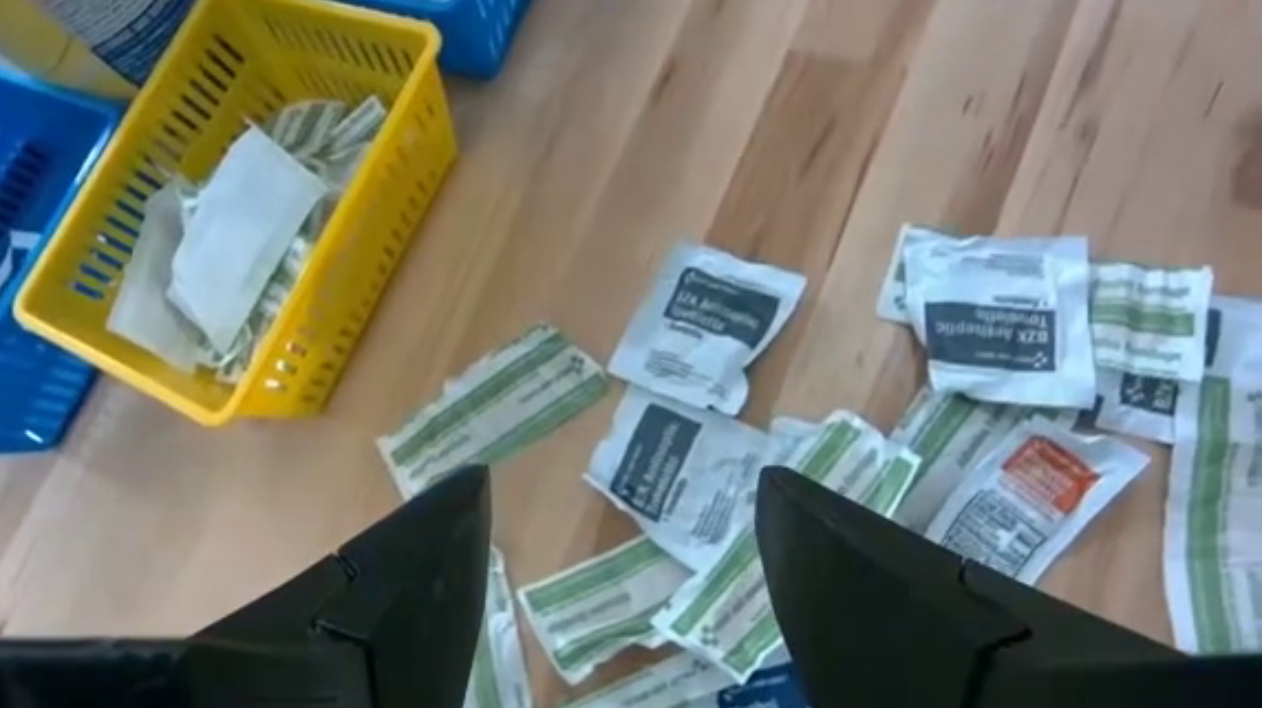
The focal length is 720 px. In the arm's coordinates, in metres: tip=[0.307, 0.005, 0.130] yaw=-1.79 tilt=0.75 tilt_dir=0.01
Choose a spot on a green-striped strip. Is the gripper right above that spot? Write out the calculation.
Green-striped strip: at (607, 570)
Where the gripper would land: (677, 587)
Error right in the picture ≈ -0.022 m
Error up in the picture ≈ 0.006 m
Picture right, in the arm's axes = (cos(yaw), sin(yaw)) = (cos(-1.79), sin(-1.79)) = (-0.217, -0.976)
Picture up, in the arm's axes = (-sin(yaw), cos(yaw)) = (0.976, -0.217)
Move = error right × picture right + error up × picture up = -0.022 × (-0.217, -0.976) + 0.006 × (0.976, -0.217) = (0.011, 0.020) m
Target = tip + move = (0.307, 0.005) + (0.011, 0.020) = (0.318, 0.025) m
Distance to move = √(0.011² + 0.020²) = 0.023 m
Lined up (within 0.02 m)? 0.023 ≥ 0.02, so no
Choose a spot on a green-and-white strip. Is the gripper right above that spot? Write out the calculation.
Green-and-white strip: at (539, 380)
Where the gripper would land: (677, 587)
Error right in the picture ≈ -0.045 m
Error up in the picture ≈ 0.072 m
Picture right, in the arm's axes = (cos(yaw), sin(yaw)) = (cos(-1.79), sin(-1.79)) = (-0.217, -0.976)
Picture up, in the arm's axes = (-sin(yaw), cos(yaw)) = (0.976, -0.217)
Move = error right × picture right + error up × picture up = -0.045 × (-0.217, -0.976) + 0.072 × (0.976, -0.217) = (0.080, 0.028) m
Target = tip + move = (0.307, 0.005) + (0.080, 0.028) = (0.387, 0.033) m
Distance to move = √(0.080² + 0.028²) = 0.085 m
Lined up (within 0.02 m)? 0.085 ≥ 0.02, so no
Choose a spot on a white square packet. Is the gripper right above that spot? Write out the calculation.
White square packet: at (720, 301)
Where the gripper would land: (677, 587)
Error right in the picture ≈ 0.020 m
Error up in the picture ≈ 0.094 m
Picture right, in the arm's axes = (cos(yaw), sin(yaw)) = (cos(-1.79), sin(-1.79)) = (-0.217, -0.976)
Picture up, in the arm's axes = (-sin(yaw), cos(yaw)) = (0.976, -0.217)
Move = error right × picture right + error up × picture up = 0.020 × (-0.217, -0.976) + 0.094 × (0.976, -0.217) = (0.087, -0.040) m
Target = tip + move = (0.307, 0.005) + (0.087, -0.040) = (0.394, -0.035) m
Distance to move = √(0.087² + (-0.040)²) = 0.096 m
Lined up (within 0.02 m)? 0.096 ≥ 0.02, so no
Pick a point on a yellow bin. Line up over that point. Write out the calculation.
Yellow bin: at (274, 49)
Where the gripper would land: (677, 587)
Error right in the picture ≈ -0.150 m
Error up in the picture ≈ 0.214 m
Picture right, in the arm's axes = (cos(yaw), sin(yaw)) = (cos(-1.79), sin(-1.79)) = (-0.217, -0.976)
Picture up, in the arm's axes = (-sin(yaw), cos(yaw)) = (0.976, -0.217)
Move = error right × picture right + error up × picture up = -0.150 × (-0.217, -0.976) + 0.214 × (0.976, -0.217) = (0.241, 0.100) m
Target = tip + move = (0.307, 0.005) + (0.241, 0.100) = (0.548, 0.105) m
Distance to move = √(0.241² + 0.100²) = 0.261 m
Lined up already (within 0.02 m)? 0.261 ≥ 0.02, so no
